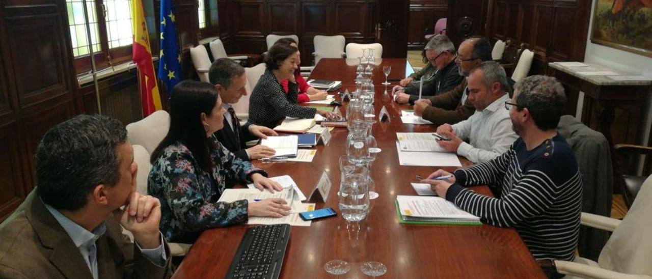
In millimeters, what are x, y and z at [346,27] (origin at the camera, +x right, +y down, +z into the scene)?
(337, -1835, 7820)

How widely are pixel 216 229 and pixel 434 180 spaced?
0.85 meters

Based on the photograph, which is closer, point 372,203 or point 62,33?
point 372,203

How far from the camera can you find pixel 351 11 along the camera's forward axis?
775 centimetres

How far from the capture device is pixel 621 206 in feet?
11.9

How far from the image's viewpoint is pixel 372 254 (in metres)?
1.46

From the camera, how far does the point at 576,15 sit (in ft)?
15.5

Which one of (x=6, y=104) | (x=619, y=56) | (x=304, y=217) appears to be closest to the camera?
(x=304, y=217)

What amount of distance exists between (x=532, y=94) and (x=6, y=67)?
285 cm

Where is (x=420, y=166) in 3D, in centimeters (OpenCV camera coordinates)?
(44, 13, 223)

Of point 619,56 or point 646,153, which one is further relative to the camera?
point 619,56

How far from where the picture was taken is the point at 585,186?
2.15 meters

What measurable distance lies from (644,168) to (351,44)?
374 cm

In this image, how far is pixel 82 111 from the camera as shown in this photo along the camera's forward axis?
362 centimetres

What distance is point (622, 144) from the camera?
303 cm

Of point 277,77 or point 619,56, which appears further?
point 619,56

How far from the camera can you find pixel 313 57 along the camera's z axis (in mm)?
7465

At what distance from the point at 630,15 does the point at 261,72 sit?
318cm

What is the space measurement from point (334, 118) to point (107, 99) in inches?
84.9

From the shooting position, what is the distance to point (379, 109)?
3518 millimetres

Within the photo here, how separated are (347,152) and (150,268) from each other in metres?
1.14

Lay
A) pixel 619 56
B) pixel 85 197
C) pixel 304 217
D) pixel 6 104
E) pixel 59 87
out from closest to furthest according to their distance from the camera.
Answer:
pixel 85 197 → pixel 304 217 → pixel 6 104 → pixel 59 87 → pixel 619 56

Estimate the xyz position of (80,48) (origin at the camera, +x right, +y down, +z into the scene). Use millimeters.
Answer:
(-1977, -737, 3859)
